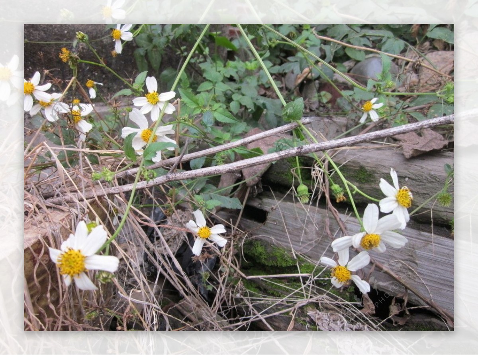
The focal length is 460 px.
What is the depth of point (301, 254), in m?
0.281
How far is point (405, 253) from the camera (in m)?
0.264
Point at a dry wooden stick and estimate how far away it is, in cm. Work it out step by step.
Pixel: (261, 160)
Endpoints: (48, 201), (453, 117)
Size in pixels = sqrt((453 - 48)^2 + (201 - 117)^2) = 414 px
Real size: about 22.6 cm
Distance = focal length * real size / size in pixels = 460 * 22.6 / 414 = 25.1 cm
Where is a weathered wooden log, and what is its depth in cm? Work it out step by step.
Pixel: (316, 241)
Endpoints: (220, 212), (452, 281)
Size in pixels = sqrt((452 - 220)^2 + (281 - 212)^2) = 242 px
Real size: about 14.0 cm
Distance = focal length * real size / size in pixels = 460 * 14.0 / 242 = 26.6 cm
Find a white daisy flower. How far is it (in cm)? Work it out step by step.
Pixel: (373, 233)
Endpoints: (332, 244), (400, 224)
Size in pixels = sqrt((400 - 332)^2 + (244 - 224)^2) = 71 px
Real size: about 3.6 cm
Distance = focal length * real size / size in pixels = 460 * 3.6 / 71 = 23.3 cm
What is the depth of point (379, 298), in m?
0.264
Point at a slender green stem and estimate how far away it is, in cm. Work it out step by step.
Pixel: (262, 64)
Endpoints: (238, 23), (285, 105)
Size in pixels = sqrt((285 - 238)^2 + (105 - 23)^2) = 95 px
Real size: about 5.5 cm
Distance = focal length * real size / size in pixels = 460 * 5.5 / 95 = 26.6 cm
